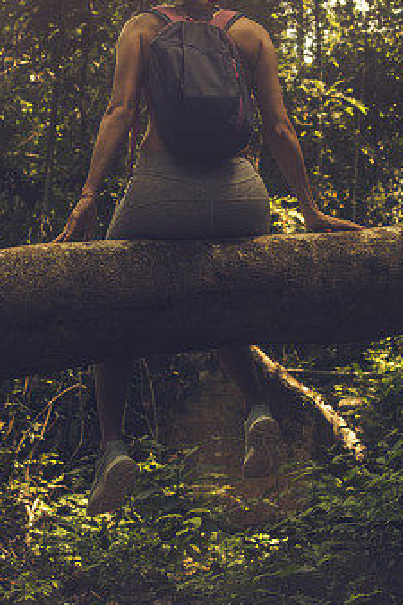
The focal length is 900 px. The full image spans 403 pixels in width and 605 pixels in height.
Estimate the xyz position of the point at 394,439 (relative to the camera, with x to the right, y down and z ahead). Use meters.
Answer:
(1.35, 0.94, 6.38)

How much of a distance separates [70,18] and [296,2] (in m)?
4.39

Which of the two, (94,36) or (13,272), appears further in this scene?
(94,36)

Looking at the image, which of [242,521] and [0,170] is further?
[0,170]

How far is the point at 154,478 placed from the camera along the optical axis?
23.3 feet

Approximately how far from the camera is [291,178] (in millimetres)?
3828

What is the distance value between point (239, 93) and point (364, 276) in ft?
2.84

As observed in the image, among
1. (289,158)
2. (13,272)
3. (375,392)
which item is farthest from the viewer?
(375,392)

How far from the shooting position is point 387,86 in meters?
15.3

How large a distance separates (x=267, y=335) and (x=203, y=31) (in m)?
1.22

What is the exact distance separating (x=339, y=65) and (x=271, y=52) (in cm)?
1258

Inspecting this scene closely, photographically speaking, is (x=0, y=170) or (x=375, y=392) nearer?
(x=375, y=392)

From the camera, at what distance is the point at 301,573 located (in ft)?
16.7

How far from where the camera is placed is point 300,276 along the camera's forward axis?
345 cm

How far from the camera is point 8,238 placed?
30.9ft

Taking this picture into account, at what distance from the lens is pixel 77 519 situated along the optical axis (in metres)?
6.83

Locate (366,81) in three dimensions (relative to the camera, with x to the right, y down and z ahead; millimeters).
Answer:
(2870, -3856, 15340)

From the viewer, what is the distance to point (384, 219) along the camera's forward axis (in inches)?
554

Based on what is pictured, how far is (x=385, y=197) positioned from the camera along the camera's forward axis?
563 inches

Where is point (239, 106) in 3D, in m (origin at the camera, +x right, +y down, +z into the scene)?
(0.14, -0.76, 3.41)

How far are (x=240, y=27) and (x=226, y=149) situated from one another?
568mm

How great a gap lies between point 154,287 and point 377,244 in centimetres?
93

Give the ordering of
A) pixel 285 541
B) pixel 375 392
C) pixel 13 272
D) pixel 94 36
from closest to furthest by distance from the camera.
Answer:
pixel 13 272 < pixel 285 541 < pixel 375 392 < pixel 94 36
